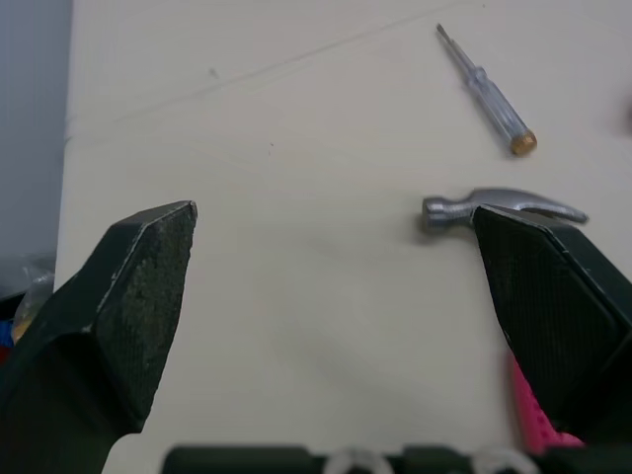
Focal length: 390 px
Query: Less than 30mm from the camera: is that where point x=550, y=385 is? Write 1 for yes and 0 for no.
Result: 0
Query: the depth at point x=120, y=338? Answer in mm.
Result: Roughly 60mm
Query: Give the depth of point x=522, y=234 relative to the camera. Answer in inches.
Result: Roughly 3.0in
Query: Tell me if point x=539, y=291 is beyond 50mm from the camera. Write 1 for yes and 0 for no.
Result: 1
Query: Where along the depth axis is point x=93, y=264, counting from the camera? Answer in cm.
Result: Roughly 6.3cm
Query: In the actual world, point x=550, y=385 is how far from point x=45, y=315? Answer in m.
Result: Roughly 0.084m
